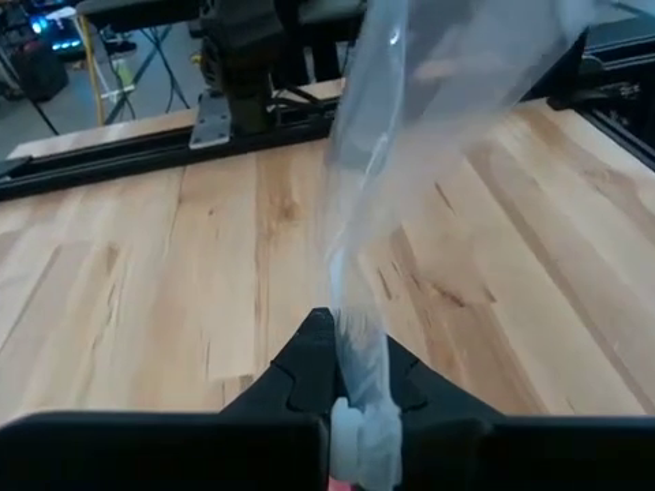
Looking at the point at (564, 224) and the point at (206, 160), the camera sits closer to the point at (564, 224).
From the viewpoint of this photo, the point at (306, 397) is 6.1 cm away.
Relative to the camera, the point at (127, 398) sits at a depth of 30.1 cm.
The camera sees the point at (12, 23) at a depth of 354.3 cm.
